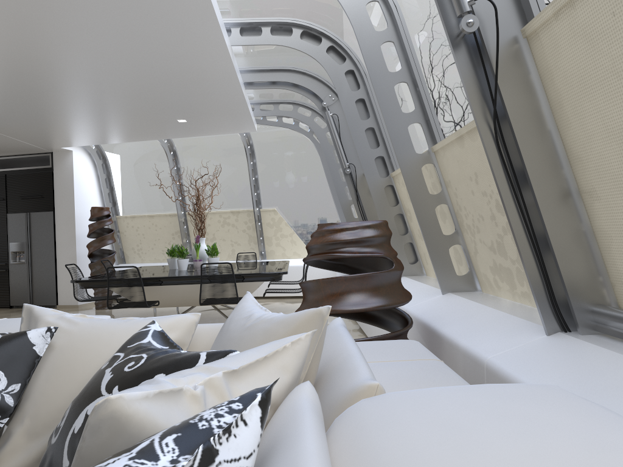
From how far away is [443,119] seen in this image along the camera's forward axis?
11.4 ft

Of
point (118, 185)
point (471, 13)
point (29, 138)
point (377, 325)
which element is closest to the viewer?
point (471, 13)

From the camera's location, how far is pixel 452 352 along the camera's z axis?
8.66ft

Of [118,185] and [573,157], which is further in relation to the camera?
[118,185]

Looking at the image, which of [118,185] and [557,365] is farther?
[118,185]

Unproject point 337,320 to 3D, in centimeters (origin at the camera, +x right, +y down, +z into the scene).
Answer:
(10, 32, 197)

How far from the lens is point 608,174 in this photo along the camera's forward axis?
6.08ft

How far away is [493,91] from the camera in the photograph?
2180 mm

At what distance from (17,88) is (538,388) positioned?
20.9ft

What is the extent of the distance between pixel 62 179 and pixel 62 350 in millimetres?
9262

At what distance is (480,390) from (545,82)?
4.74 feet

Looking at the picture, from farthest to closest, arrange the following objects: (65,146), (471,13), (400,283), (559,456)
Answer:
(65,146), (400,283), (471,13), (559,456)

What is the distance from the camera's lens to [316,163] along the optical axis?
32.8ft

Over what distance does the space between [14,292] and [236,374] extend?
10.7 metres

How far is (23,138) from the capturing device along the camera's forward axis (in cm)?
869

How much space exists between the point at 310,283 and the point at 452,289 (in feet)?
4.19

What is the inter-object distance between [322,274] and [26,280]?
5565mm

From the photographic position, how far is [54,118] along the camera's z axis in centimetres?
736

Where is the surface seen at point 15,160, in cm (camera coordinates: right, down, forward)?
(-591, -146, 1078)

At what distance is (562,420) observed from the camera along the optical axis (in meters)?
0.85

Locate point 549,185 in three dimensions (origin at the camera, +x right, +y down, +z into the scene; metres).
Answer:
(0.92, -0.19, 2.10)

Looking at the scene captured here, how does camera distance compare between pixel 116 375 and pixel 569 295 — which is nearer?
pixel 116 375

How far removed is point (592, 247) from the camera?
6.90ft
